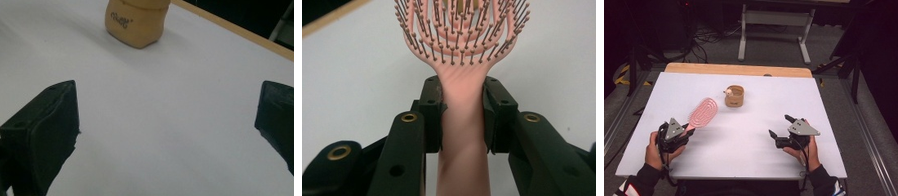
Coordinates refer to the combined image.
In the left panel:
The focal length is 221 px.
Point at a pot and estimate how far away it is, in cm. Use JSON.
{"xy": [137, 11], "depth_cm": 26.8}
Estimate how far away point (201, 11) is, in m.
0.515
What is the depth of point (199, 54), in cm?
32.0
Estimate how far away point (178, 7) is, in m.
0.457
